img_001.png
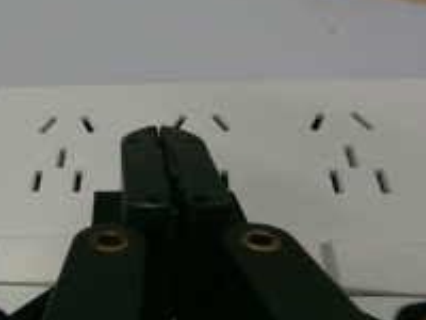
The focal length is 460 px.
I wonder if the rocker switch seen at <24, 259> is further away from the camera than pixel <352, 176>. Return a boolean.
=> false
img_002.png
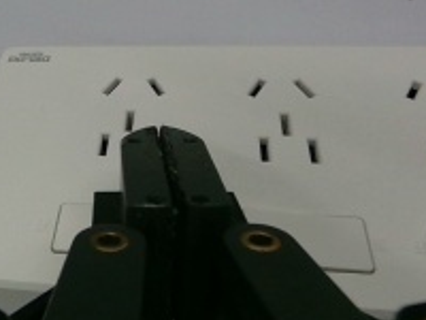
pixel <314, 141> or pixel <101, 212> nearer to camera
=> pixel <101, 212>
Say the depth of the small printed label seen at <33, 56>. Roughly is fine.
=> about 15 cm
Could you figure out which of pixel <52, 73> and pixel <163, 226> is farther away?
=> pixel <52, 73>
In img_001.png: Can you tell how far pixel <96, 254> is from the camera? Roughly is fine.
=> about 7 cm
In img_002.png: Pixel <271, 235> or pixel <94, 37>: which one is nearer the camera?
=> pixel <271, 235>
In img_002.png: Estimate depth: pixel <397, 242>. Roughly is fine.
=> about 12 cm
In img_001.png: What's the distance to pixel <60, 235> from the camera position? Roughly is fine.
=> about 12 cm
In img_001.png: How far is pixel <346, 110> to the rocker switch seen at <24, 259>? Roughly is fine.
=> about 11 cm
